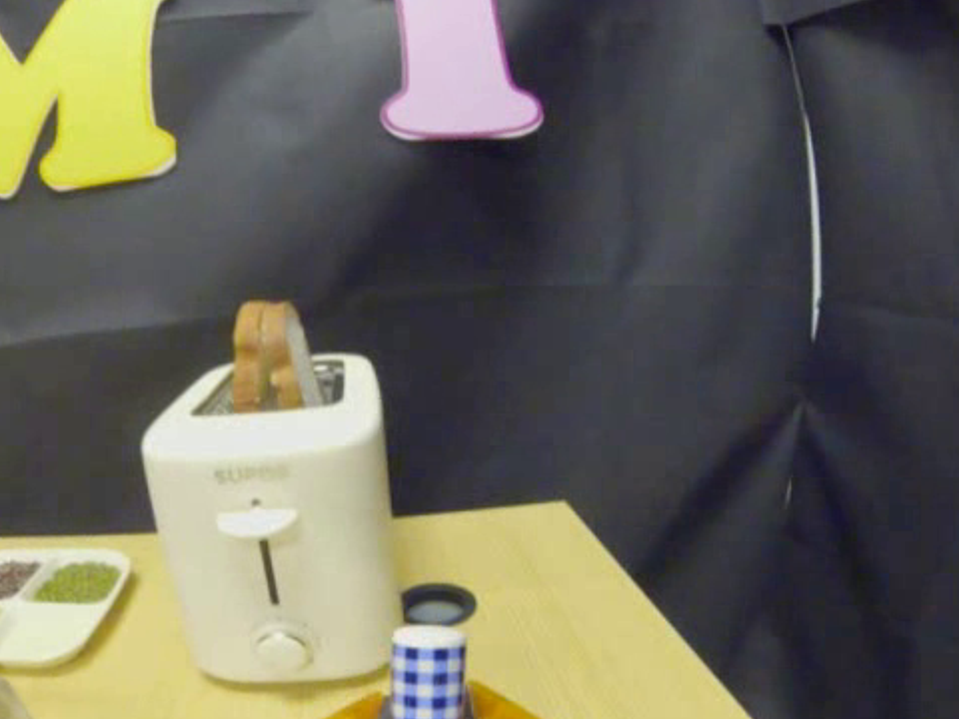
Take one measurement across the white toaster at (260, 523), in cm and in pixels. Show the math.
True span ≈ 12.2 cm
Edge pixels: (158, 534), (391, 511)
Apparent span = √((391 - 158)² + (534 - 511)²) = 234 px
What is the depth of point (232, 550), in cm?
30.9
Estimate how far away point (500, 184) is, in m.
0.581
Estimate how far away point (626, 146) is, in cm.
58.4
